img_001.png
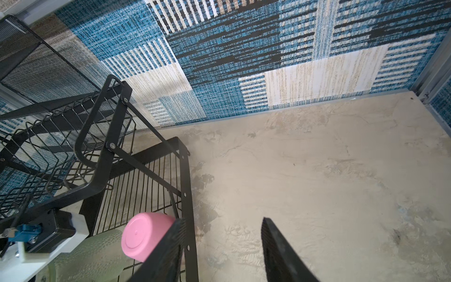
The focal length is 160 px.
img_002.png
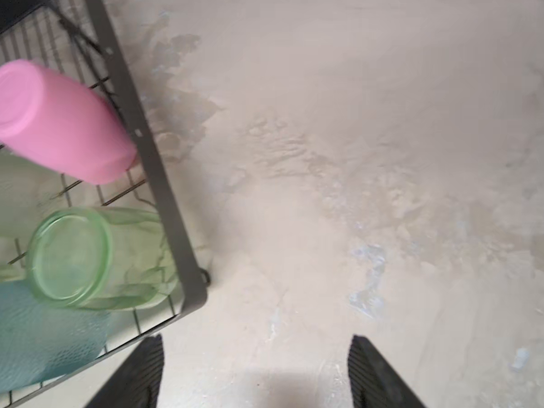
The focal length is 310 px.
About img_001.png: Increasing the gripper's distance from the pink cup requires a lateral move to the right.
